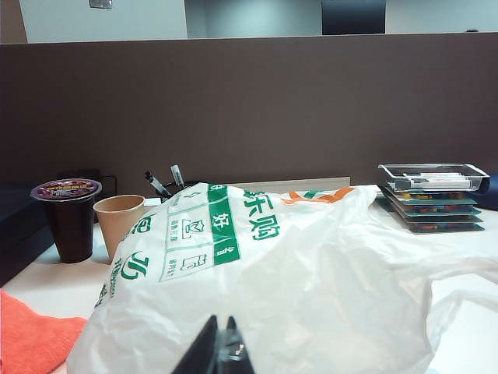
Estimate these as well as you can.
If we only count the gripper's forward direction, how far is the bag at pixel (296, 289) from the fingertips in m? Just the number.
Answer:
0.138
L/R offset to the bag at pixel (296, 289) from the tips in m? Just the number. Count left as positive.
Answer:
-0.039
